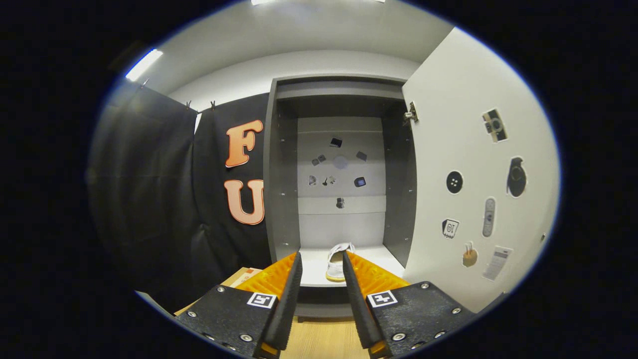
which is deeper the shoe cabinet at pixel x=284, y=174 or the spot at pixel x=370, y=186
spot at pixel x=370, y=186
